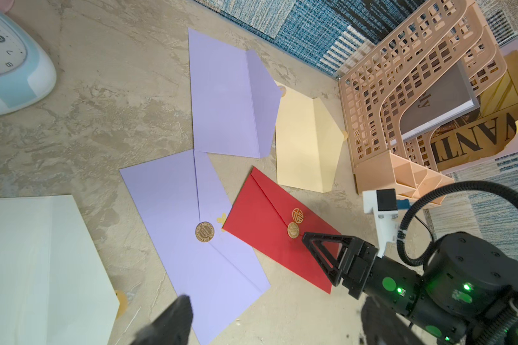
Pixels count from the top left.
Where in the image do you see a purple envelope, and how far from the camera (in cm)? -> (190, 230), 27.3 cm
